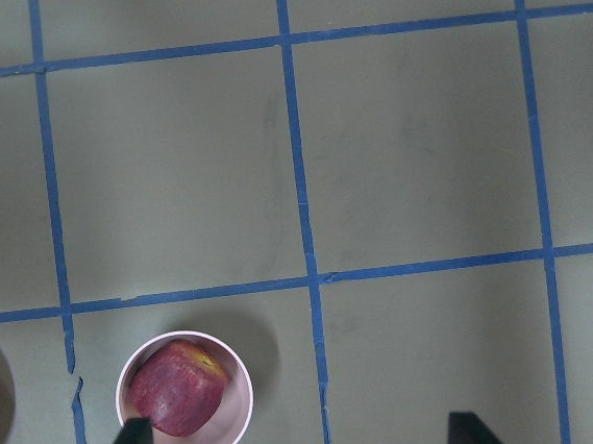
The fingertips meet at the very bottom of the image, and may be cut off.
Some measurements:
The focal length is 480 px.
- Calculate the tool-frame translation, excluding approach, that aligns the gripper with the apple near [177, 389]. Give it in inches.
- left by 3.4 in and down by 3.3 in
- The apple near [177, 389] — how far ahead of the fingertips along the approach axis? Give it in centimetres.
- 24.1 cm
